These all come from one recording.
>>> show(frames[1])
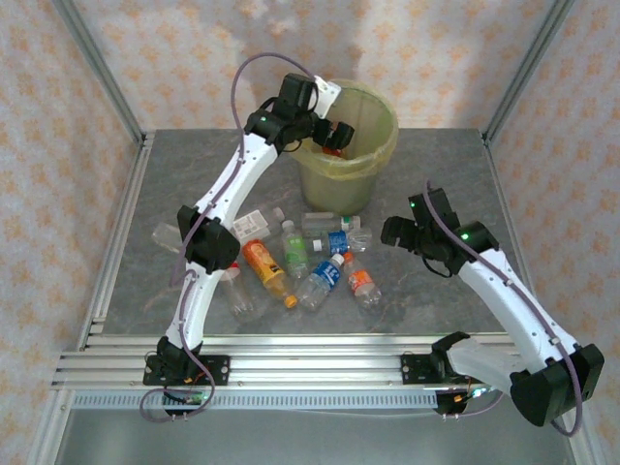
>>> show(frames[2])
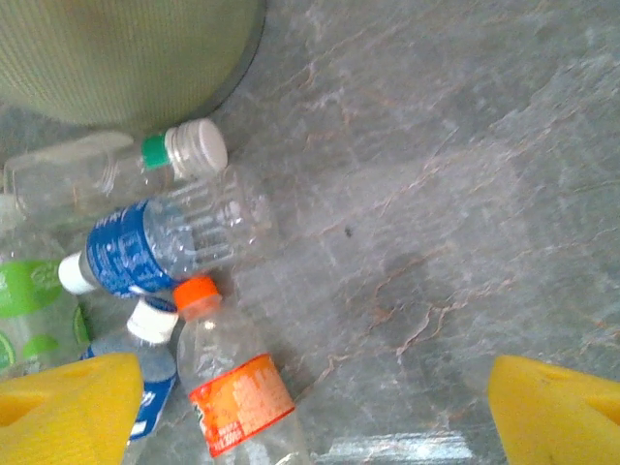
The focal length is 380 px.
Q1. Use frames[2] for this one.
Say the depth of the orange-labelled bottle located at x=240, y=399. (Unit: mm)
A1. 229 millimeters.

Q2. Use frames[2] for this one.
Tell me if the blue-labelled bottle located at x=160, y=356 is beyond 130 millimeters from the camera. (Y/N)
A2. Y.

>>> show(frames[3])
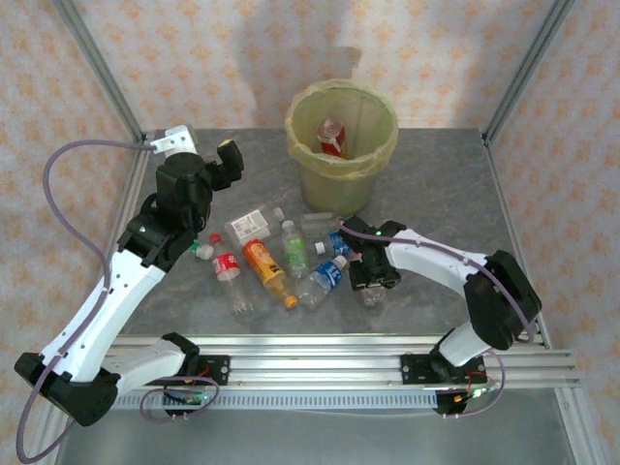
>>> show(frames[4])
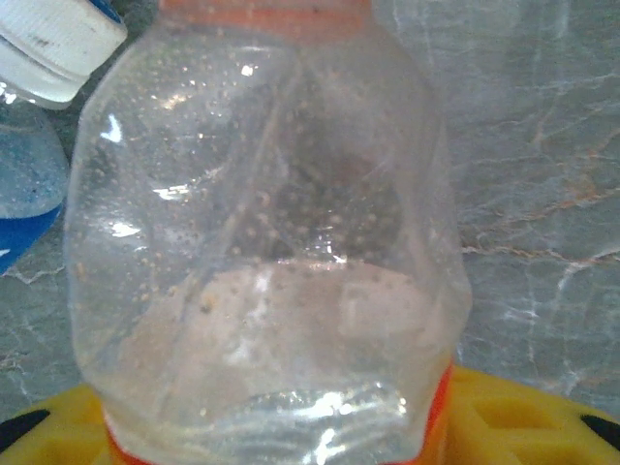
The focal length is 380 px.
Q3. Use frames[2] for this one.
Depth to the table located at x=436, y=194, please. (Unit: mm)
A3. 263 millimeters.

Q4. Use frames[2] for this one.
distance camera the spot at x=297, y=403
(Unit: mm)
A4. 272 millimeters.

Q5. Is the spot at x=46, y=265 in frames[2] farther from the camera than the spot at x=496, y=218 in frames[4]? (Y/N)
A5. Y.

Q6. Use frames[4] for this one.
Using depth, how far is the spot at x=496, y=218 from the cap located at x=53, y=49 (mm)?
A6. 123 millimeters.

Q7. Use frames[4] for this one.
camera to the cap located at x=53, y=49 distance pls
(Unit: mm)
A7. 70 millimeters.

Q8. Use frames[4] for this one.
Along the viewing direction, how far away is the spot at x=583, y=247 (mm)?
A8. 126 millimeters.

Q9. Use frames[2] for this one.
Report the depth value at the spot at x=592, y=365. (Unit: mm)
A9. 233 millimeters.

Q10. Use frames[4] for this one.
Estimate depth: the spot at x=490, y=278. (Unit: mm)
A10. 130 millimeters.

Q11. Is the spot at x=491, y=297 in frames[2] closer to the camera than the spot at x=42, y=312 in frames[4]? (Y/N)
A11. N.

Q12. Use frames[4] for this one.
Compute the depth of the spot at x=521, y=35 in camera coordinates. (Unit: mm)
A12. 102 millimeters.

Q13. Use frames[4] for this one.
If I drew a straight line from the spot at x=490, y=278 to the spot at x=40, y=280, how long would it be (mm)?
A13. 153 millimeters.

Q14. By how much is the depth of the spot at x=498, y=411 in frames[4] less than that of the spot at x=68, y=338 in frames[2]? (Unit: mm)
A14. 219 millimeters.

